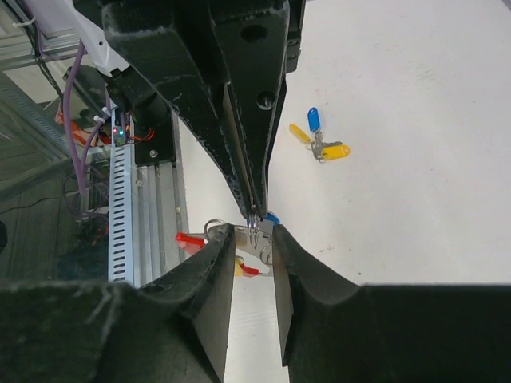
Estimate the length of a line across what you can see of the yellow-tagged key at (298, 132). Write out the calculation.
True size ≈ 4.9 cm
Opposite edges: (290, 125), (310, 143)
Size in the image = √((310 - 290)² + (143 - 125)²) = 27 px
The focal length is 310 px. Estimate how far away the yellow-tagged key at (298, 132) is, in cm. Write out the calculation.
Distance from the camera = focal length × true size / size in the image = 310 × 4.9 / 27 = 56.3 cm
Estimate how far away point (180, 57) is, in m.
0.099
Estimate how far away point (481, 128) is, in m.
0.518
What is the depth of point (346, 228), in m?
0.462
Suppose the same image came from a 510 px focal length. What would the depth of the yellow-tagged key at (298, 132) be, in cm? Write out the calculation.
Distance from the camera = focal length × true size / size in the image = 510 × 4.9 / 27 = 92.6 cm
